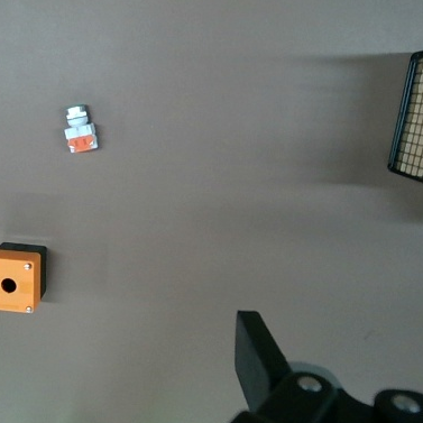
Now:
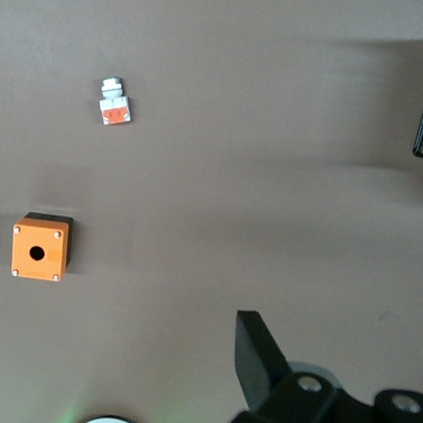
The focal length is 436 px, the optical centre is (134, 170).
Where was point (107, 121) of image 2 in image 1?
[73, 149]
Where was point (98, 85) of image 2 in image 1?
[63, 114]
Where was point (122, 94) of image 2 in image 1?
[88, 122]
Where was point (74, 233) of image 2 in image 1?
[48, 262]
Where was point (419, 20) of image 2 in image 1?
[386, 34]
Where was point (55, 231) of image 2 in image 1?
[25, 263]
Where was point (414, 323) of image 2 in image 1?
[399, 342]
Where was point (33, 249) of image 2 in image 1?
[4, 282]
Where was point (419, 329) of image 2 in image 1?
[404, 347]
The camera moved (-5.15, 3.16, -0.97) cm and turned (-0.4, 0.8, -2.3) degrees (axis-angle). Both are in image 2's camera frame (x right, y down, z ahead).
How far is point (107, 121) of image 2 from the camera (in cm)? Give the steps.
Match in image 1: (73, 149)
Lens distortion: small
Without the rotation = (73, 149) rotated by (0.4, -0.8, 2.3) degrees = (68, 143)
Parallax in x = 68 − 107 = -39 px
Pixels from centre = 68 − 134 = -66 px
Depth = (focal length × move right − pixels from centre × move ahead) / parallax = (436 × (-5.15) − (-66) × (-0.97)) / (-39) = (-2245.4 − 64.02) / (-39) = -2309.42 / (-39) = 59.2 cm
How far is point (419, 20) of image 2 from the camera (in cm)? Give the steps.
Match in image 1: (386, 34)
Lens distortion: small
Without the rotation = (386, 34) rotated by (0.4, -0.8, 2.3) degrees = (384, 42)
Parallax in x = 384 − 419 = -35 px
Pixels from centre = 384 − 134 = 250 px
Depth = (focal length × move right − pixels from centre × move ahead) / parallax = (436 × (-5.15) − 250 × (-0.97)) / (-35) = (-2245.4 − (-242.5)) / (-35) = -2002.9 / (-35) = 57.2 cm
